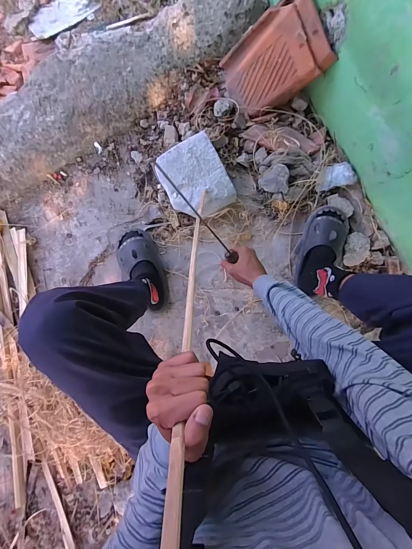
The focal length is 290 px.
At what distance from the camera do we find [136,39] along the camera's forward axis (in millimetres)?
939

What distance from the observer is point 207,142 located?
889mm

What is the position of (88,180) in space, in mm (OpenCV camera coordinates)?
(-410, -330, 1013)

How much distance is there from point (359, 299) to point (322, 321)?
0.227 m

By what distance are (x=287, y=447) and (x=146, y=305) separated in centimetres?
45.9

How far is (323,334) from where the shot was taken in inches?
19.68

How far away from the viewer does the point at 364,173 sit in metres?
0.868

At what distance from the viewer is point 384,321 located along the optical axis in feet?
1.882

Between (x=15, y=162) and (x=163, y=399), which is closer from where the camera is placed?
(x=163, y=399)

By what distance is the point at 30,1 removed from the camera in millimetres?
1520

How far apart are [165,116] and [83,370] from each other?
2.862 ft

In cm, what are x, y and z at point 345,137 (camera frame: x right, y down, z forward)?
(41.8, -41.2, 86.8)

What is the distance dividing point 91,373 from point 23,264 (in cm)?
70.0

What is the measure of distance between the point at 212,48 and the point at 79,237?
768mm

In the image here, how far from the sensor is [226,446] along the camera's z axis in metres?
0.498

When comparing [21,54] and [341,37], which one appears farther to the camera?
[21,54]

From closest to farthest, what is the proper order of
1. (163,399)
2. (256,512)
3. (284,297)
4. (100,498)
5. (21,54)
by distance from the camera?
(163,399)
(256,512)
(284,297)
(100,498)
(21,54)

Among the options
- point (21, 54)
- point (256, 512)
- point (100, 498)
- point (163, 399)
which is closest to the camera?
point (163, 399)

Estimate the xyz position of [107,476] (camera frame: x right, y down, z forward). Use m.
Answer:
(-0.310, 0.638, 0.915)

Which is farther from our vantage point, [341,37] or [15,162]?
[15,162]

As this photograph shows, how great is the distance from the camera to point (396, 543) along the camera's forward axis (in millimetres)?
223

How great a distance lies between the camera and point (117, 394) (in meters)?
0.472

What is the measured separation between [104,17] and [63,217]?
3.807 feet
